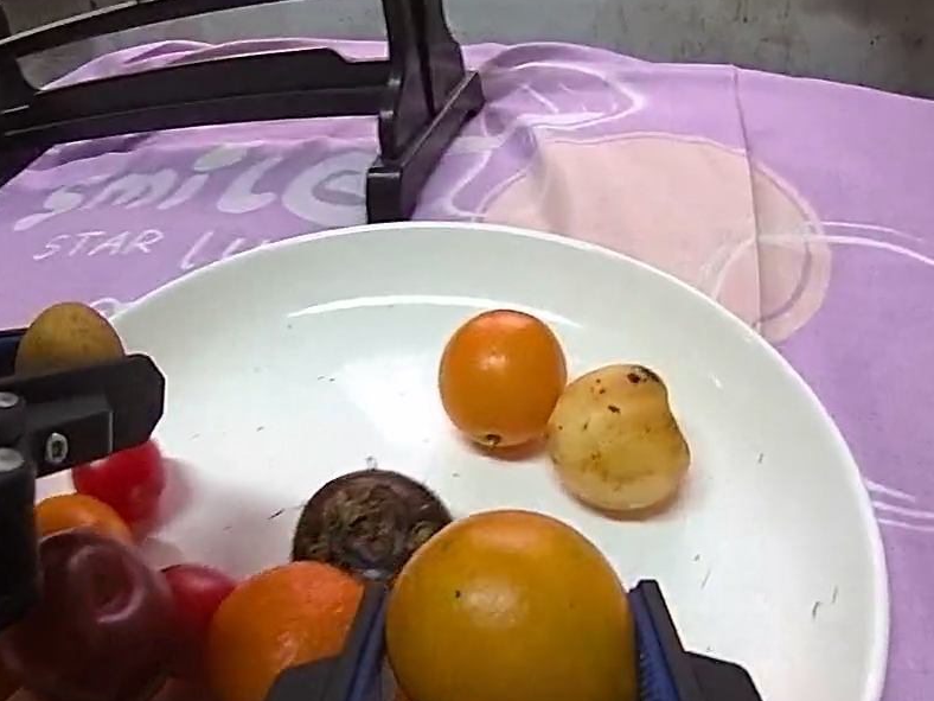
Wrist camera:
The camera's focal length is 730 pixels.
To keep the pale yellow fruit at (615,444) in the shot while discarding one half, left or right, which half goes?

left

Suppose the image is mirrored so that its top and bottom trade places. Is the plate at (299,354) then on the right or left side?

left

